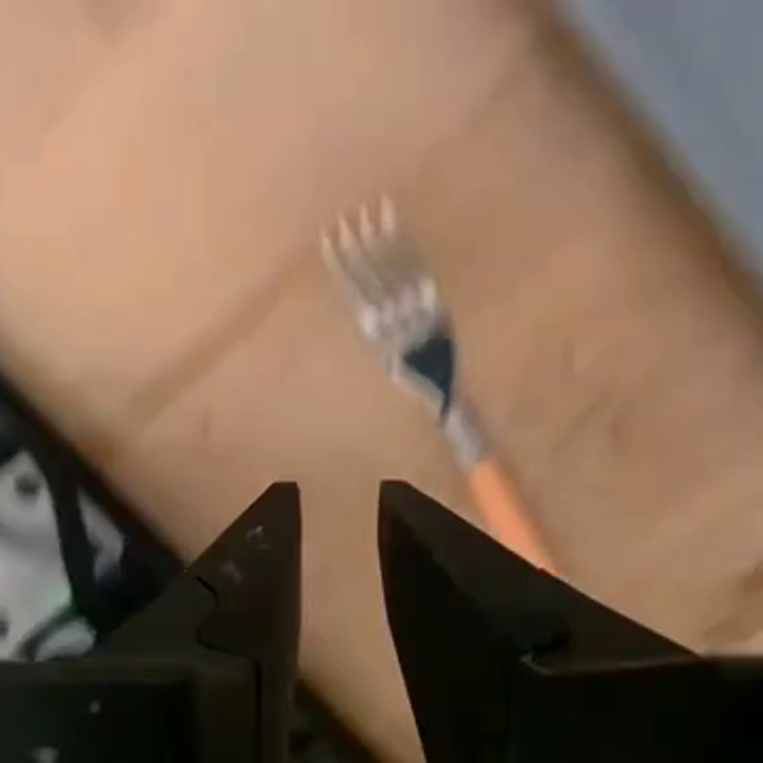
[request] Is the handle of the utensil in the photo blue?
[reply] No, it is orange.
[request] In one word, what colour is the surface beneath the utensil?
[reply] Brown
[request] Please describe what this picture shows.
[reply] A fork with a metal head and an orange handle lies on a light brown surface in front of two dark gripper jaws.
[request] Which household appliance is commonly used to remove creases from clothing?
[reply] A clothes iron
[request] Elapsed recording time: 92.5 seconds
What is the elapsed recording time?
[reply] The elapsed recording time is 92.5 seconds.
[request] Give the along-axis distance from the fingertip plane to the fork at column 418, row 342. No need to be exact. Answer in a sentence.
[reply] Along the gripper's pointing direction, the fork at column 418, row 342 lies ahead of the fingertips by 0.14 m.
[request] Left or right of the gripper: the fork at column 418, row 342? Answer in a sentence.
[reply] Compared with the jaws, the fork at column 418, row 342 is off to the right.
